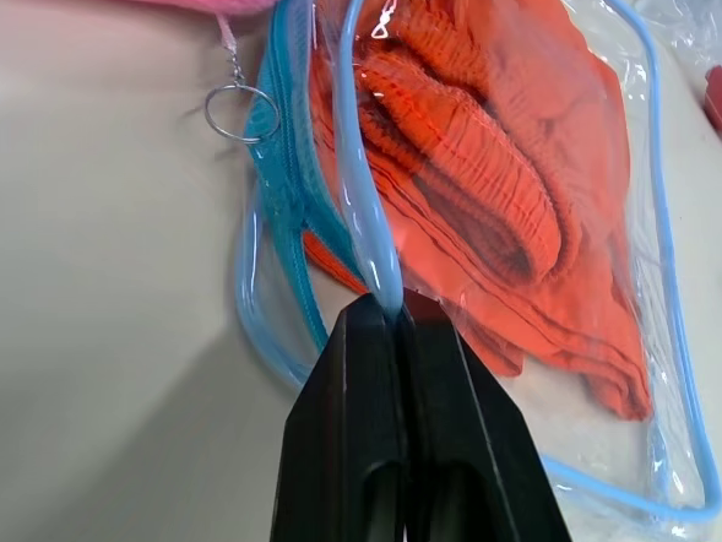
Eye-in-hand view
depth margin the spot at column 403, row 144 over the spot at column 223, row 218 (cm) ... 2.2
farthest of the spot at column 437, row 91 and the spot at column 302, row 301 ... spot at column 437, row 91
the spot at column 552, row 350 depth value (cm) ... 16.7
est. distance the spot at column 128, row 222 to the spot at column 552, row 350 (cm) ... 13.7
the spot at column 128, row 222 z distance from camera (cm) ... 10.4
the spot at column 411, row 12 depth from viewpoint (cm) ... 15.1
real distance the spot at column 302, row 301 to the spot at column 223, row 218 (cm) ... 2.8
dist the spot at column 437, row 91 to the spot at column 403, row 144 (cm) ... 2.1
